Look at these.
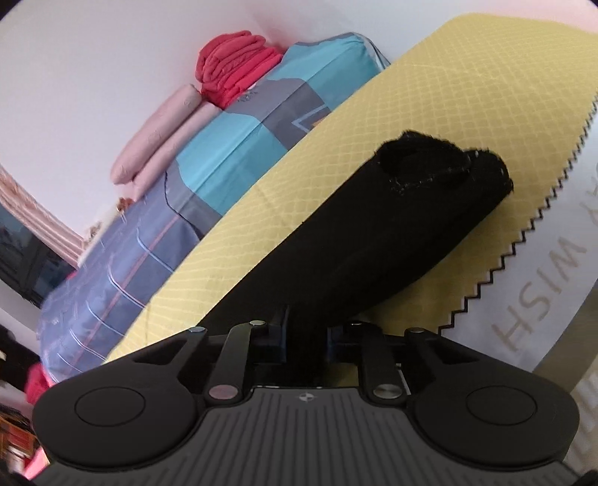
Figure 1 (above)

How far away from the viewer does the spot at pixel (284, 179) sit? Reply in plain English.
The spot at pixel (284, 179) lies at roughly 25.3 centimeters from the camera.
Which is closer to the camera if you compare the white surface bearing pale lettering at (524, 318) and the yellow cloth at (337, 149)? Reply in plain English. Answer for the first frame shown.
When the white surface bearing pale lettering at (524, 318) and the yellow cloth at (337, 149) are compared by distance to the camera, the closer is the white surface bearing pale lettering.
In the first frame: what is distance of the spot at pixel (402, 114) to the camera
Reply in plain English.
The depth of the spot at pixel (402, 114) is 20.3 centimeters.
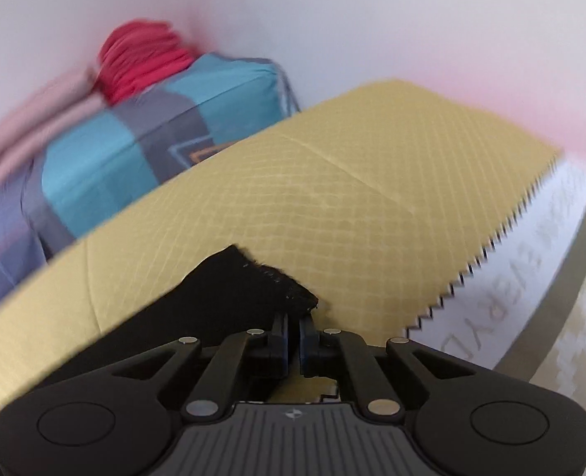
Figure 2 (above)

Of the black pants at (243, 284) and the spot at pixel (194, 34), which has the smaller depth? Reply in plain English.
Of the black pants at (243, 284) and the spot at pixel (194, 34), the camera is closer to the black pants at (243, 284).
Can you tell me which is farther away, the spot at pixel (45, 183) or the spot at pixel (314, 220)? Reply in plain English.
When the spot at pixel (45, 183) and the spot at pixel (314, 220) are compared by camera distance, the farther is the spot at pixel (45, 183).
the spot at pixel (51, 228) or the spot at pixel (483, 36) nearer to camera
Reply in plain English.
Between the spot at pixel (51, 228) and the spot at pixel (483, 36), the lens is nearest to the spot at pixel (483, 36).
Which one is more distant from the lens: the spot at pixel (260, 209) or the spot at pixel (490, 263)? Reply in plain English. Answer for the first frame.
Of the spot at pixel (260, 209) and the spot at pixel (490, 263), the one with the larger depth is the spot at pixel (260, 209).
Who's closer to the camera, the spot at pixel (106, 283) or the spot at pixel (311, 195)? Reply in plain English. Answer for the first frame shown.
Comparing the spot at pixel (106, 283) and the spot at pixel (311, 195), the smaller distance from the camera belongs to the spot at pixel (311, 195).
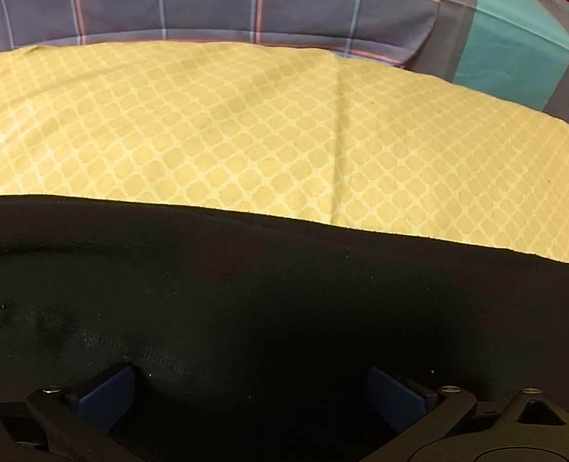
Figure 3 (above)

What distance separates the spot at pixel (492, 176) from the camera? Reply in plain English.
Measured from the camera, the spot at pixel (492, 176) is 20.4 centimeters away.
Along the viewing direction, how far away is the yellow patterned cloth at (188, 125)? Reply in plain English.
Looking through the camera, the yellow patterned cloth at (188, 125) is about 19.1 centimeters away.
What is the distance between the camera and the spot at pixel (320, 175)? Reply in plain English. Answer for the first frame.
Relative to the camera, the spot at pixel (320, 175) sits at a depth of 22.0 centimeters.
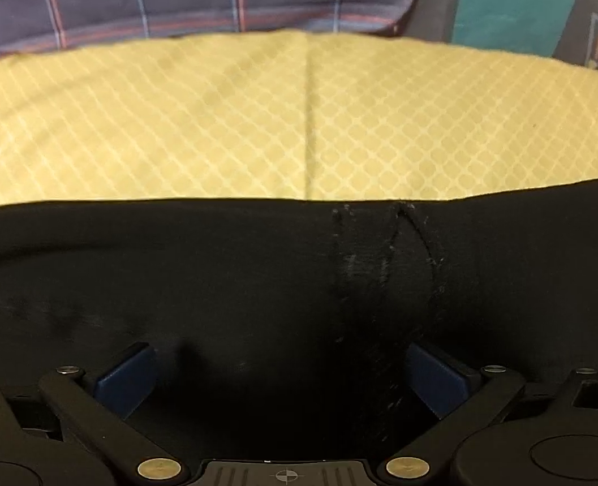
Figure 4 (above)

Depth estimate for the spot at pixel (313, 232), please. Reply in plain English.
The spot at pixel (313, 232) is at a depth of 19.8 centimeters.
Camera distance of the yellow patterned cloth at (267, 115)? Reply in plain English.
From the viewpoint of this photo, the yellow patterned cloth at (267, 115) is 23.4 centimeters away.
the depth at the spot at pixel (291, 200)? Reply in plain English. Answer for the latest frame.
From the lens, the spot at pixel (291, 200) is about 20.6 centimeters away.
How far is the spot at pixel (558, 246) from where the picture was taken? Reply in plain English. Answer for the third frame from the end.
In camera coordinates, the spot at pixel (558, 246) has a depth of 15.1 centimeters.
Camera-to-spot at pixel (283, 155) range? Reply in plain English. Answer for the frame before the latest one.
The range from the camera to the spot at pixel (283, 155) is 18.9 centimeters.
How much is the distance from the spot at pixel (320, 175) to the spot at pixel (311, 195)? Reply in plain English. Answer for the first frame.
The spot at pixel (320, 175) and the spot at pixel (311, 195) sit about 2.1 centimeters from each other.
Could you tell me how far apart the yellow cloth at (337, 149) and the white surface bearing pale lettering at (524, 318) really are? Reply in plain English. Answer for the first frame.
The distance from the yellow cloth at (337, 149) to the white surface bearing pale lettering at (524, 318) is 19.1 centimeters.
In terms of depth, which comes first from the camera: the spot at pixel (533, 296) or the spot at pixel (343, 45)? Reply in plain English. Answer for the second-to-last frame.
Between the spot at pixel (533, 296) and the spot at pixel (343, 45), the lens is nearest to the spot at pixel (533, 296).
